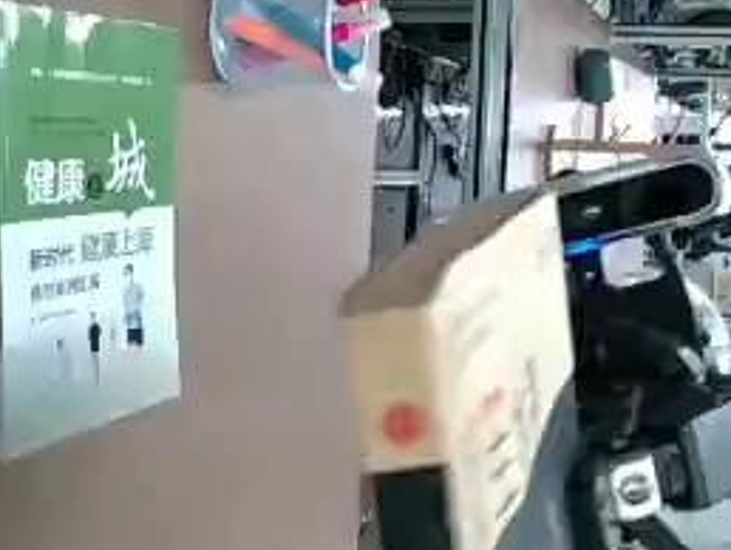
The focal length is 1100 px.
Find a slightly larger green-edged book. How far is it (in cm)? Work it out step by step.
Pixel: (77, 89)
Endpoints: (77, 12), (77, 432)
Span in pixels = 432 - 12 = 420 px
Physical span ~ 23.6 cm
Distance = focal length * physical span / span in pixels = 1100 * 23.6 / 420 = 61.8 cm
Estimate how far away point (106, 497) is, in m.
0.749
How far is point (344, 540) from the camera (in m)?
1.224
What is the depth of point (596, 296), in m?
0.455
